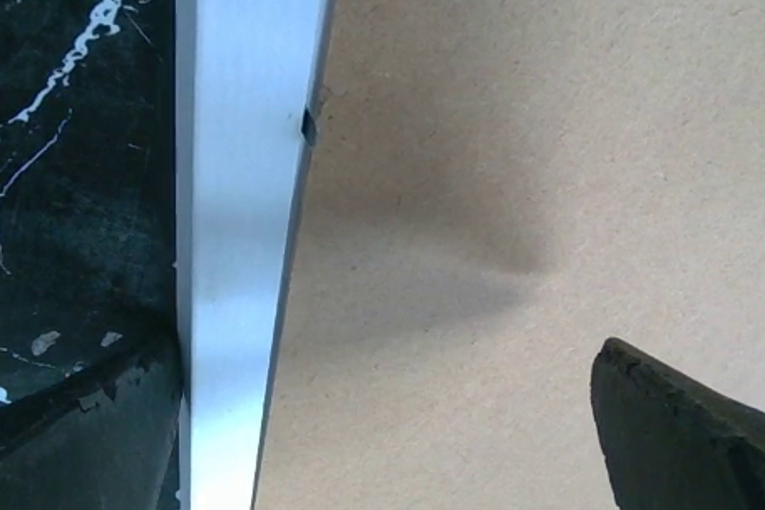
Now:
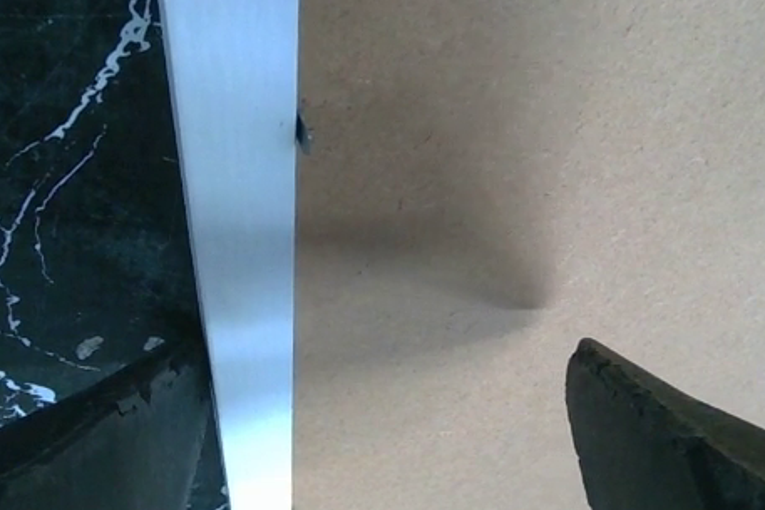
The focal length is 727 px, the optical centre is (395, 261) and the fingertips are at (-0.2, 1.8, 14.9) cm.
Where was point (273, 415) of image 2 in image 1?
[245, 416]
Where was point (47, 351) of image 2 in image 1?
[1, 347]
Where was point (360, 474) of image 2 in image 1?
[325, 486]
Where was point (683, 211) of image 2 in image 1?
[642, 224]
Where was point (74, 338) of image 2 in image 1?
[30, 333]
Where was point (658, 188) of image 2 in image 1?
[623, 199]
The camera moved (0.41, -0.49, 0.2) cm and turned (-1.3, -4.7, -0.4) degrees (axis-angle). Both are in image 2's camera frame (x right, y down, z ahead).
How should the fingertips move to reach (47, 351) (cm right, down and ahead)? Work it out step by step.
Same point in image 1: (1, 347)
Lens distortion: small
Without the rotation = (1, 347) rotated by (1.3, 4.7, 0.4) degrees = (75, 325)
Shift in x = 75 - 47 = 28 px
Pixels from centre = 75 - 395 = -320 px
Depth = (focal length * move right - pixels from centre * move ahead) / shift = (727 * 0.41 - (-320) * 0.2) / 28 = (298.07 - (-64)) / 28 = 362.07 / 28 = 12.9 cm
Right of the camera = (x - centre x) * depth / focal length = (47 - 395) * 12.9 / 727 = -6.2 cm
Down from the camera = (y - centre y) * depth / focal length = (351 - 261) * 12.9 / 727 = 1.6 cm
From the fingertips = (right, down, depth) - fingertips = (-6.2, 1.6, 12.9) - (-0.2, 1.8, 14.9) = (-6.0, -0.2, -2.0) cm
If I closed now, would that point be between the fingertips? no
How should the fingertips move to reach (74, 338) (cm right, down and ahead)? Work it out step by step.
Same point in image 1: (30, 333)
Lens distortion: small
Without the rotation = (30, 333) rotated by (1.3, 4.7, 0.4) degrees = (102, 312)
Shift in x = 102 - 74 = 28 px
Pixels from centre = 102 - 395 = -293 px
Depth = (focal length * move right - pixels from centre * move ahead) / shift = (727 * 0.41 - (-293) * 0.2) / 28 = (298.07 - (-58.6)) / 28 = 356.67 / 28 = 12.7 cm
Right of the camera = (x - centre x) * depth / focal length = (74 - 395) * 12.7 / 727 = -5.6 cm
Down from the camera = (y - centre y) * depth / focal length = (338 - 261) * 12.7 / 727 = 1.3 cm
From the fingertips = (right, down, depth) - fingertips = (-5.6, 1.3, 12.7) - (-0.2, 1.8, 14.9) = (-5.4, -0.5, -2.2) cm
If I closed now, would that point be between the fingertips? no
